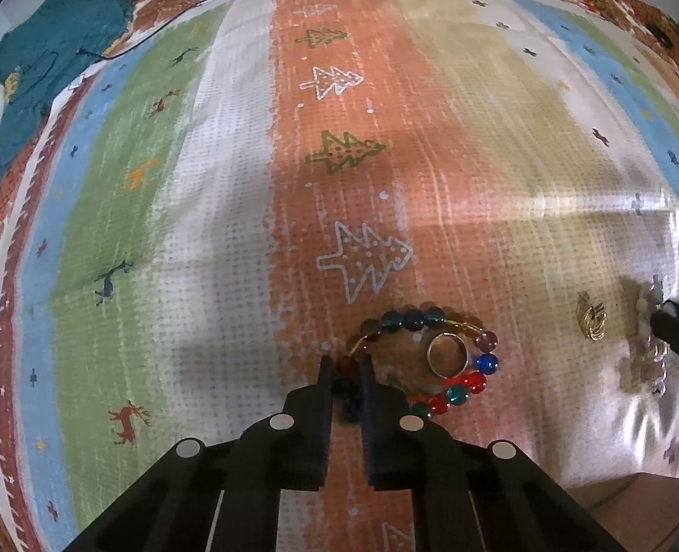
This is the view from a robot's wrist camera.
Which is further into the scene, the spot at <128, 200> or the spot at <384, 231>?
The spot at <128, 200>
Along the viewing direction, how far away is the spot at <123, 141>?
Roughly 0.187 metres
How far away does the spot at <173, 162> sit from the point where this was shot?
Roughly 0.166 metres
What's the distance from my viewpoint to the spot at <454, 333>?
Roughly 0.121 metres
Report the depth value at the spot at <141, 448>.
Roughly 0.113 metres
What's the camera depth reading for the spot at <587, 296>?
Roughly 0.117 metres
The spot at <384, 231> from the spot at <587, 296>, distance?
Roughly 0.114 metres
